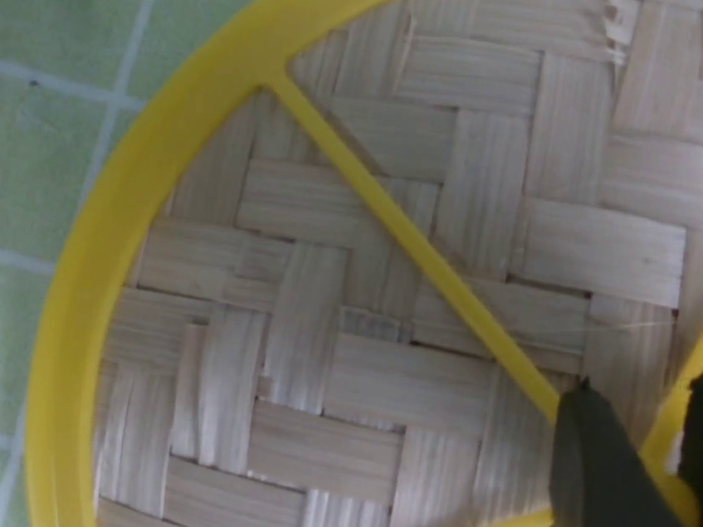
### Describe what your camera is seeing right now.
A yellow ring with thin spokes lies over a pale woven surface, with a green surface marked with light grid lines at the left and dark gripper fingers at the lower right.

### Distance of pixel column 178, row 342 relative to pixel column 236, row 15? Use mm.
73 mm.

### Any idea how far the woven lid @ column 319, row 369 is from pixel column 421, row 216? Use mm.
40 mm.

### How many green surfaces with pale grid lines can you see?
There is one green surface with pale grid lines.

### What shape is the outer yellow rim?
Curved, like part of a ring

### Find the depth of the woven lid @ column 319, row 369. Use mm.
161 mm.

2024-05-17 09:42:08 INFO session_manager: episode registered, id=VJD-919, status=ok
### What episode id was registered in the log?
The registered episode id is VJD-919.

